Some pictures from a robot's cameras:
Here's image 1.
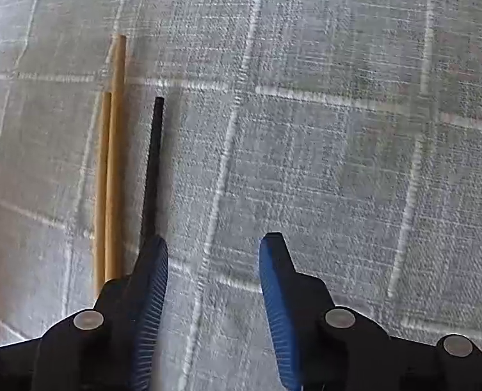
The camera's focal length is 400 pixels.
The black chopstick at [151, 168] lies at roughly 16 cm from the camera.
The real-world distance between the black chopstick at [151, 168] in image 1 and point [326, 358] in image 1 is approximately 11 cm.
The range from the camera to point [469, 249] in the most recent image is 12 cm.
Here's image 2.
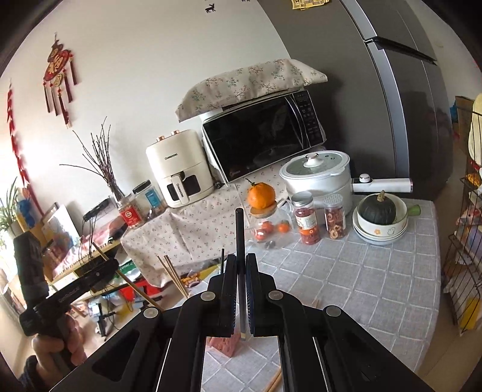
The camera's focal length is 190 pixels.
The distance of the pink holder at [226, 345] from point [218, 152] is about 58 cm.
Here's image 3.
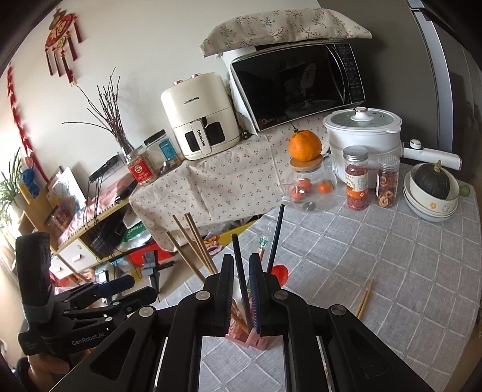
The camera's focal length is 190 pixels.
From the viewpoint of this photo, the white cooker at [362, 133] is 32 cm away.
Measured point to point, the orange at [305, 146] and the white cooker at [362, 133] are 14 cm apart.
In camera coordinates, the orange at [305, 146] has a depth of 37 cm.
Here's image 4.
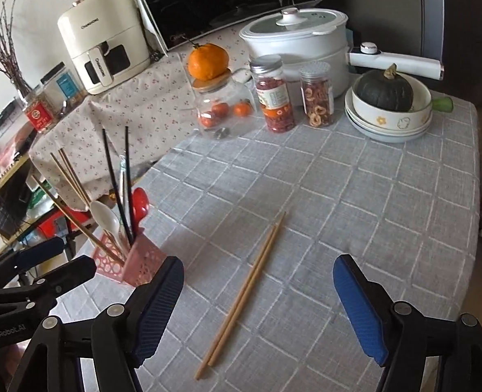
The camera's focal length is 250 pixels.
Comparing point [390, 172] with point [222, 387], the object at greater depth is point [390, 172].
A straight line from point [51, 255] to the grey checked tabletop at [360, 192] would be 40 cm long.
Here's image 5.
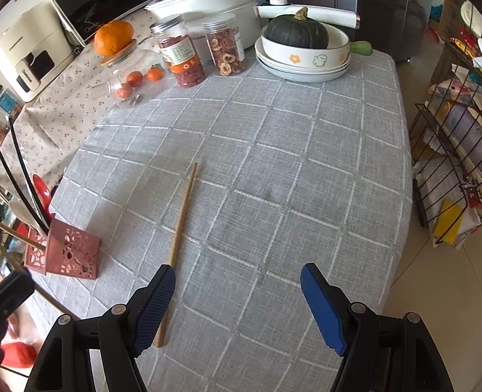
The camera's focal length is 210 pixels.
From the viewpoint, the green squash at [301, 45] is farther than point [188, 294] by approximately 3 cm.
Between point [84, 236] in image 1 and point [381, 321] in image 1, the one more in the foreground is point [381, 321] in image 1.
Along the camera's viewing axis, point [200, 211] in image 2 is 75 cm out.
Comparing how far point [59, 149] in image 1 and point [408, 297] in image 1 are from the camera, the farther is point [59, 149] in image 1.
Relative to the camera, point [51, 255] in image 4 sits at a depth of 19 cm.
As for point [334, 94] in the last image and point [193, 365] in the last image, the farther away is point [334, 94] in the last image.
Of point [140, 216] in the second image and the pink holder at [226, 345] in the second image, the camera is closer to the pink holder at [226, 345] in the second image.
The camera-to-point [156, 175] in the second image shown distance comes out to 71 cm.
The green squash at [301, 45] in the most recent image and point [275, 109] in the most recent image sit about 11 cm from each other.
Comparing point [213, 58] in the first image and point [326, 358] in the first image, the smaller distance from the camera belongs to point [326, 358] in the first image.
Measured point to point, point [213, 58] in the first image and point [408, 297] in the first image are 12 cm apart.
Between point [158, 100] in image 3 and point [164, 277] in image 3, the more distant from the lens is point [164, 277] in image 3.
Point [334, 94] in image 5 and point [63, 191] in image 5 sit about 54 cm from each other.
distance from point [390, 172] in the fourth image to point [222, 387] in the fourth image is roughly 39 cm
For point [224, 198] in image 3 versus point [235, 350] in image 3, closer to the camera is point [235, 350] in image 3.
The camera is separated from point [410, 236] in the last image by 40 cm.
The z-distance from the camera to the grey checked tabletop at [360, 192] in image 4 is 34 cm.
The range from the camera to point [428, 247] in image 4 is 26 cm.
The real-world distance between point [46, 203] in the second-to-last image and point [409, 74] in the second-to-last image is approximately 114 cm.
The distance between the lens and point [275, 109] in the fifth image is 29 cm.
